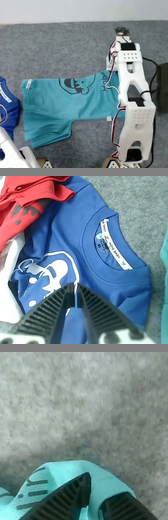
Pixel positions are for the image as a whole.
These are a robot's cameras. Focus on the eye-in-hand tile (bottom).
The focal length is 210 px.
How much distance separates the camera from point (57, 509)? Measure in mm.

About 99 millimeters from the camera.

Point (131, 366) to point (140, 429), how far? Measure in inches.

Estimated: 1.7 inches.

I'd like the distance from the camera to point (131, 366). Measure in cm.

Somewhere near 14.0 centimeters.

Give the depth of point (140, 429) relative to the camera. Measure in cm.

I'd estimate 14.7 centimeters.

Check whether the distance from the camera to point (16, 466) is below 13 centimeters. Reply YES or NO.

NO

